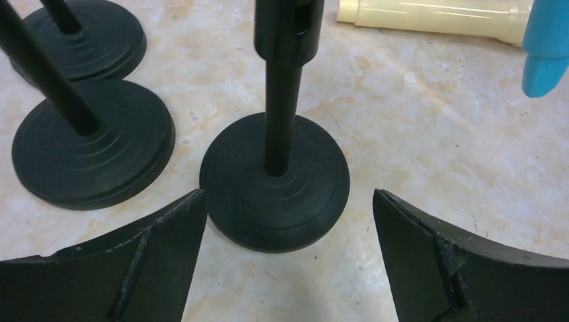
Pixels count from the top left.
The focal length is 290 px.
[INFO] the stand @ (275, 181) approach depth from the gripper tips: 0.039 m
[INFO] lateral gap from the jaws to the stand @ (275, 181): left 0.010 m
